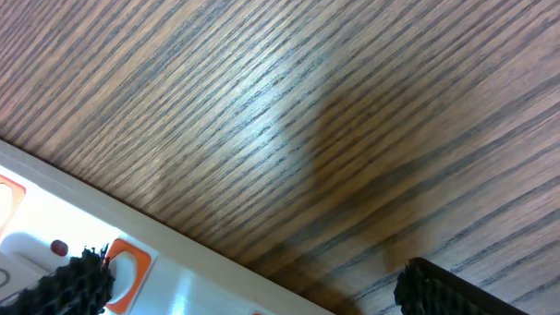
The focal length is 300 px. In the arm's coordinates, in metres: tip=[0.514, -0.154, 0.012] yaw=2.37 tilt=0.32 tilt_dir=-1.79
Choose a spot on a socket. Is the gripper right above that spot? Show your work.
Socket: pixel (182, 275)
Where the gripper would land: (269, 248)
Gap right in the image ≈ -0.026 m
Gap up in the image ≈ -0.003 m
Image right, in the arm's axes = (cos(yaw), sin(yaw)) = (cos(2.37), sin(2.37)) = (-0.717, 0.697)
Image up, in the arm's axes = (-sin(yaw), cos(yaw)) = (-0.697, -0.717)
Move = gap right × image right + gap up × image up = -0.026 × (-0.717, 0.697) + (-0.003) × (-0.697, -0.717) = (0.021, -0.016) m
New position = tip + move = (0.514, -0.154) + (0.021, -0.016) = (0.535, -0.170) m
Length of the move = √(0.021² + (-0.016)²) = 0.026 m
Lined up (within 0.02 m)? 0.026 ≥ 0.02, so no
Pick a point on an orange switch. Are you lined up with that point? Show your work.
Orange switch: pixel (127, 269)
Where the gripper would land: (269, 248)
Gap right in the image ≈ -0.045 m
Gap up in the image ≈ -0.002 m
Image right, in the arm's axes = (cos(yaw), sin(yaw)) = (cos(2.37), sin(2.37)) = (-0.717, 0.697)
Image up, in the arm's axes = (-sin(yaw), cos(yaw)) = (-0.697, -0.717)
Move = gap right × image right + gap up × image up = -0.045 × (-0.717, 0.697) + (-0.002) × (-0.697, -0.717) = (0.034, -0.030) m
New position = tip + move = (0.514, -0.154) + (0.034, -0.030) = (0.548, -0.184) m
Length of the move = √(0.034² + (-0.030)²) = 0.045 m
Lined up (within 0.02 m)? 0.045 ≥ 0.02, so no
